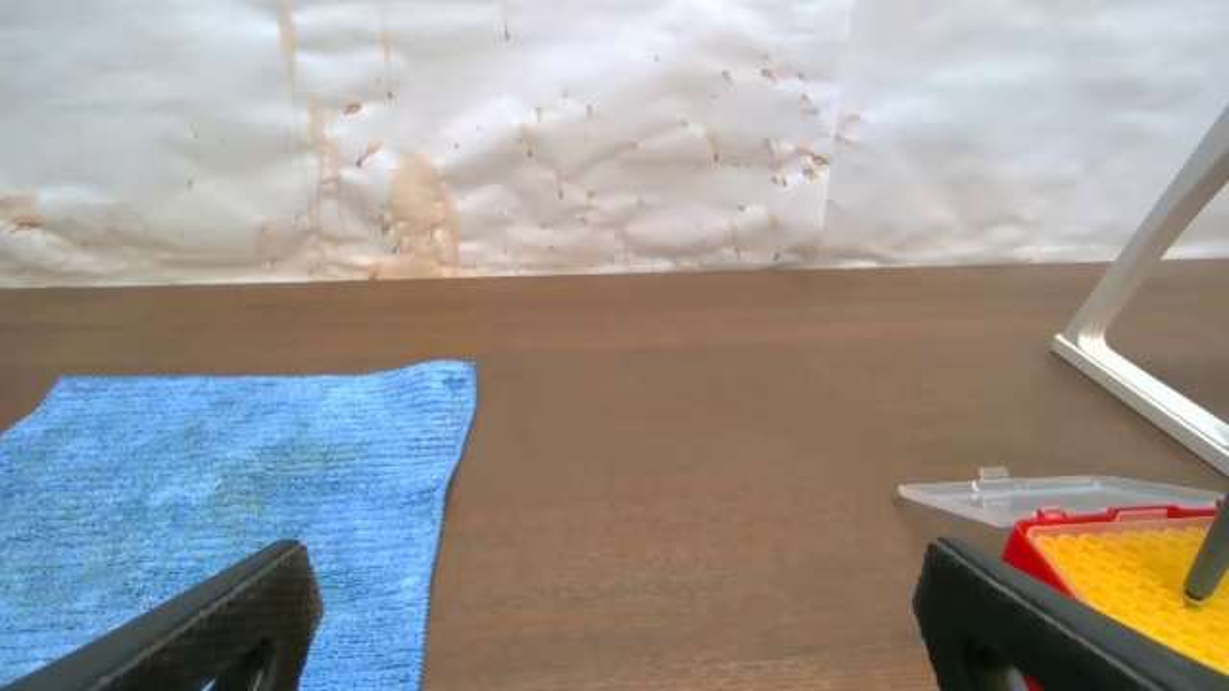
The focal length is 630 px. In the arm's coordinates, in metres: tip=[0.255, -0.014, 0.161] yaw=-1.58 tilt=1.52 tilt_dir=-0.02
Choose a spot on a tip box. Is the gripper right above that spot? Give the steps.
Tip box: pixel (1126, 565)
Where the gripper would land: below the picture
Error right in the picture ≈ 0.191 m
Error up in the picture ≈ 0.106 m
Picture right, in the arm's axes = (cos(yaw), sin(yaw)) = (cos(-1.58), sin(-1.58)) = (-0.009, -1.000)
Picture up, in the arm's axes = (-sin(yaw), cos(yaw)) = (1.000, -0.009)
Move = error right * picture right + error up * picture up = 0.191 * (-0.009, -1.000) + 0.106 * (1.000, -0.009) = (0.104, -0.192) m
Goal = tip + move = (0.255, -0.014) + (0.104, -0.192) = (0.359, -0.206) m
Distance to move = sqrt(0.104^2 + (-0.192)^2) = 0.218 m
Lined up (within 0.02 m)? 0.218 >= 0.02, so no
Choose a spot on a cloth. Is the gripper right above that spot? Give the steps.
Cloth: pixel (212, 501)
Where the gripper would land: below the picture
Error right in the picture ≈ -0.224 m
Error up in the picture ≈ 0.175 m
Picture right, in the arm's axes = (cos(yaw), sin(yaw)) = (cos(-1.58), sin(-1.58)) = (-0.009, -1.000)
Picture up, in the arm's axes = (-sin(yaw), cos(yaw)) = (1.000, -0.009)
Move = error right * picture right + error up * picture up = -0.224 * (-0.009, -1.000) + 0.175 * (1.000, -0.009) = (0.177, 0.222) m
Goal = tip + move = (0.255, -0.014) + (0.177, 0.222) = (0.432, 0.208) m
Distance to move = sqrt(0.177^2 + 0.222^2) = 0.284 m
Lined up (within 0.02 m)? 0.284 >= 0.02, so no
